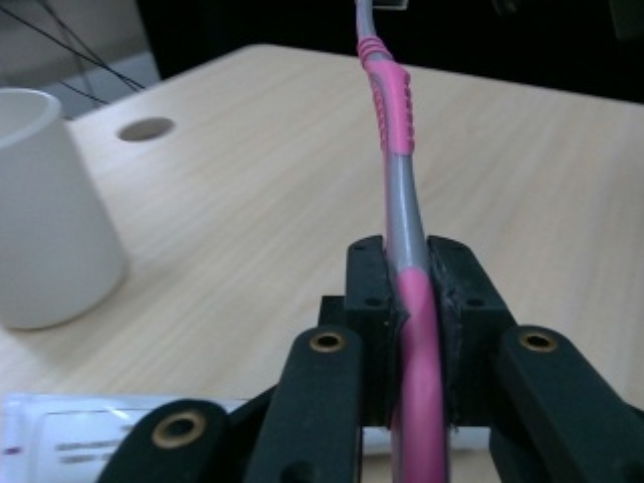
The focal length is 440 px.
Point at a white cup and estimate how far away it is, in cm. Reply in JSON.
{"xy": [33, 252], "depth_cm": 19.2}
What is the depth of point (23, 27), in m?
1.245
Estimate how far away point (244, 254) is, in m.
0.257
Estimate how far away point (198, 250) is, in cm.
26.0
